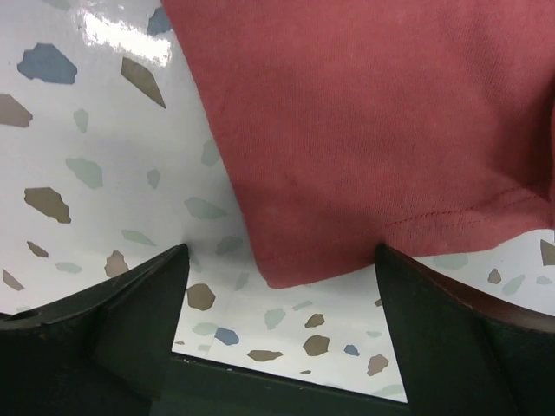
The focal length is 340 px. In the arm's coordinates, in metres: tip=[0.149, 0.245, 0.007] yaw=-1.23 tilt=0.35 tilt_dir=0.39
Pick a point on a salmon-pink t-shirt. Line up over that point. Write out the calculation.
Salmon-pink t-shirt: at (375, 121)
Going straight down, the gripper lands at: (281, 252)
Offset right in the picture ≈ 0.033 m
Offset up in the picture ≈ 0.058 m
Picture right, in the arm's axes = (cos(yaw), sin(yaw)) = (cos(-1.23), sin(-1.23)) = (0.334, -0.942)
Picture up, in the arm's axes = (-sin(yaw), cos(yaw)) = (0.942, 0.334)
Move = offset right * picture right + offset up * picture up = 0.033 * (0.334, -0.942) + 0.058 * (0.942, 0.334) = (0.066, -0.012) m
New position = tip + move = (0.149, 0.245) + (0.066, -0.012) = (0.215, 0.233) m
Distance to move = sqrt(0.066^2 + (-0.012)^2) = 0.067 m
Lined up before the move (within 0.02 m)? 0.067 >= 0.02, so no
